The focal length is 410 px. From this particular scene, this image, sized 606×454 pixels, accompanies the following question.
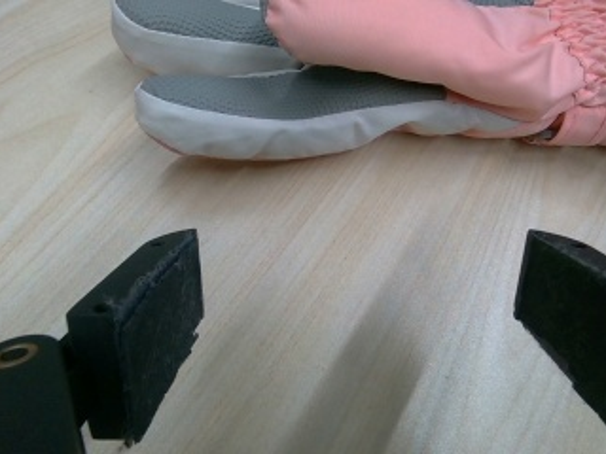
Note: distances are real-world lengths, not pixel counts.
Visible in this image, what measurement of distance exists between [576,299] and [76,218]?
5.44 inches

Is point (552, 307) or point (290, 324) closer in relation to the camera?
point (552, 307)

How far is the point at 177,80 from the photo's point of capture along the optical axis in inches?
4.81

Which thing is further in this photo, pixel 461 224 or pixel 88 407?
pixel 461 224

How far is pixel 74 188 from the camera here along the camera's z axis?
0.138m

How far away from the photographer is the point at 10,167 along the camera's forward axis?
13.9 cm

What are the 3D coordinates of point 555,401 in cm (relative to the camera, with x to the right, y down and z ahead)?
(8.0, 5.5, 12.4)

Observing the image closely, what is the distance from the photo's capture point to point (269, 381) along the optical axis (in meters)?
0.119

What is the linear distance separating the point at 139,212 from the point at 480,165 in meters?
0.127

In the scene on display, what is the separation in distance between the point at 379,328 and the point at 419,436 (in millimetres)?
32

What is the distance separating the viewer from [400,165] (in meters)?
0.156

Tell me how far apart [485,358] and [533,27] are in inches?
4.36

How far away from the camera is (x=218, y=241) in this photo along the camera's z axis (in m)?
0.135

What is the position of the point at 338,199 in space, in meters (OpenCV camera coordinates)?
(0.013, -0.010, 0.147)

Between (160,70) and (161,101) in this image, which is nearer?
(161,101)

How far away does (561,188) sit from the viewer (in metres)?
0.159

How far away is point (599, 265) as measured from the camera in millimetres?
73
